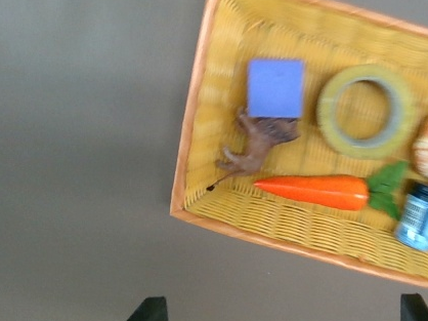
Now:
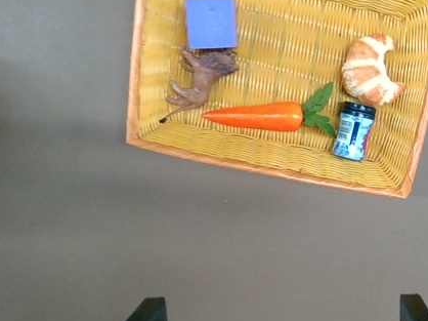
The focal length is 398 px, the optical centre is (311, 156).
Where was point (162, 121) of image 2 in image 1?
[209, 189]
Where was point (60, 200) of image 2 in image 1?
[91, 259]
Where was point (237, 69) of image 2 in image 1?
[297, 136]
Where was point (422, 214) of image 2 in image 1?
out of view
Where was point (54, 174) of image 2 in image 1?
[87, 231]
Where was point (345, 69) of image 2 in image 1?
[419, 147]
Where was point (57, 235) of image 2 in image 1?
[84, 295]
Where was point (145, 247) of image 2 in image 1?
[177, 318]
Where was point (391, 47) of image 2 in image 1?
out of view
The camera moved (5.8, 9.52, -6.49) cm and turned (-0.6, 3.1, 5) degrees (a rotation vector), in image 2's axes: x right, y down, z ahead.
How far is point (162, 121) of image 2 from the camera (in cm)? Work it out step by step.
Same point in image 1: (209, 189)
Lens distortion: small
With the camera's turn undone = (209, 189) rotated by (0.6, -3.1, -5) degrees = (189, 195)
Shift in y = 195 - 121 = 74 px
Pixels from centre = 195 - 156 = 39 px
Depth = (focal length * move down - pixels from centre * move ahead) / shift = (398 * 9.52 - 39 * (-6.49)) / 74 = (3788.96 - (-253.11)) / 74 = 4042.07 / 74 = 54.6 cm
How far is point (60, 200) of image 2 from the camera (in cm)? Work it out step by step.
Same point in image 1: (91, 259)
Lens distortion: small
With the camera's turn undone = (91, 259) rotated by (0.6, -3.1, -5) degrees = (73, 278)
Shift in y = 278 - 200 = 78 px
Pixels from centre = 278 - 156 = 122 px
Depth = (focal length * move down - pixels from centre * move ahead) / shift = (398 * 9.52 - 122 * (-6.49)) / 78 = (3788.96 - (-791.78)) / 78 = 4580.74 / 78 = 58.7 cm
